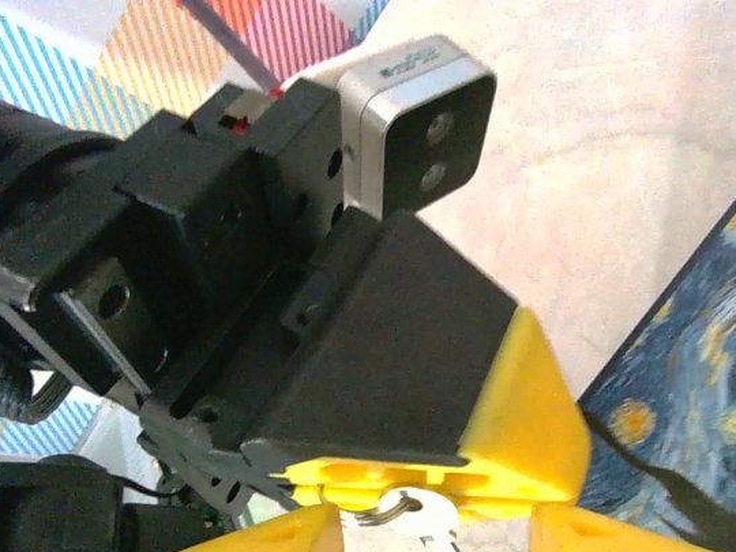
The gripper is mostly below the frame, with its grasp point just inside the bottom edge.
Prompt: What is the forward (approach-axis) distance from the jaw tips to the key seen at (430,536)?
Response: 2.4 centimeters

Prompt: Give the two-axis move, ignoring depth, that centers the gripper on the key seen at (430,536).
Response: 0.1 centimeters left, then 2.8 centimeters down

